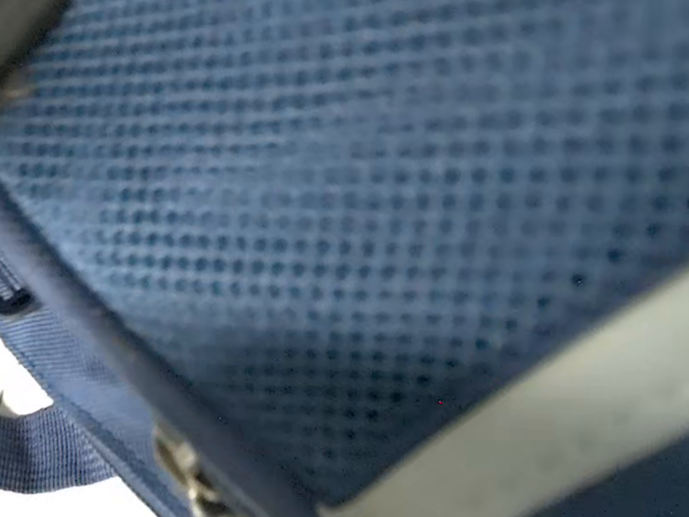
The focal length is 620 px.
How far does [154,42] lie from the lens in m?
0.064

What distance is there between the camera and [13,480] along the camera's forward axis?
0.610ft

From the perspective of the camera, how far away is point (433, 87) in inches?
2.38

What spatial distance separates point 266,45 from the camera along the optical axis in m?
0.061

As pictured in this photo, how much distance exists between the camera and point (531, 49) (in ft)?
0.194

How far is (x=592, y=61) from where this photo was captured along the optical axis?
0.193 feet

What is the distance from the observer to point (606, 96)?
0.059 meters

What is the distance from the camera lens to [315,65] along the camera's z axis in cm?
6.1
